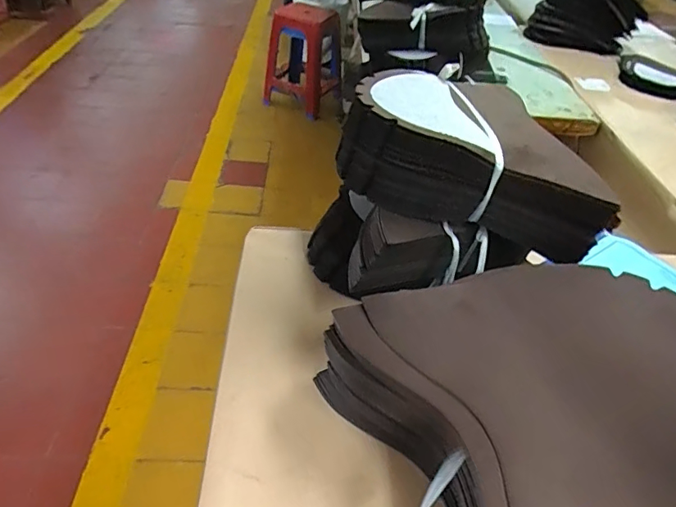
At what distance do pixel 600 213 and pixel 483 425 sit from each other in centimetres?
22.8

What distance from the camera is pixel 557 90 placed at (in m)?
1.16

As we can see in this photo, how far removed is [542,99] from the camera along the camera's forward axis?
111.6 centimetres

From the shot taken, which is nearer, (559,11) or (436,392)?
(436,392)

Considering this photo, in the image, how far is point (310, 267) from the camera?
602mm

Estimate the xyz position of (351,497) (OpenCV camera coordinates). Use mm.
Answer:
(12, 206, 414)

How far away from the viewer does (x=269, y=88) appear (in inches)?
81.75

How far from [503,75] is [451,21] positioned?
33.8 cm

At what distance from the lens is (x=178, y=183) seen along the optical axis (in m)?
1.77

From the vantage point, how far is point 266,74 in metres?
2.03

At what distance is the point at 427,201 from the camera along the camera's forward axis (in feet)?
1.52

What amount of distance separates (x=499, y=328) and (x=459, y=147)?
0.16m

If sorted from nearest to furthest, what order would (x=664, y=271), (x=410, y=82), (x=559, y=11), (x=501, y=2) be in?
(x=410, y=82) → (x=664, y=271) → (x=559, y=11) → (x=501, y=2)

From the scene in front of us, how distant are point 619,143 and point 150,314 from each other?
1.26 m

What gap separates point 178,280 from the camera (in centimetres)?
151.3

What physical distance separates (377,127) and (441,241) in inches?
4.80

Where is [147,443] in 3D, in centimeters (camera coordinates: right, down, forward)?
(-44.4, 44.3, 114.1)

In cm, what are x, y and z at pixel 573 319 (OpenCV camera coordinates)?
(18.9, 5.3, 39.6)

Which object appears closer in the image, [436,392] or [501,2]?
[436,392]

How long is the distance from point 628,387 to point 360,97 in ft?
1.07

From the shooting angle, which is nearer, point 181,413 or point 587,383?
point 587,383

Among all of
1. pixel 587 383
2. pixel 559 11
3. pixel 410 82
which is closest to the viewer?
pixel 587 383

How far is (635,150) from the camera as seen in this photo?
102.5 cm
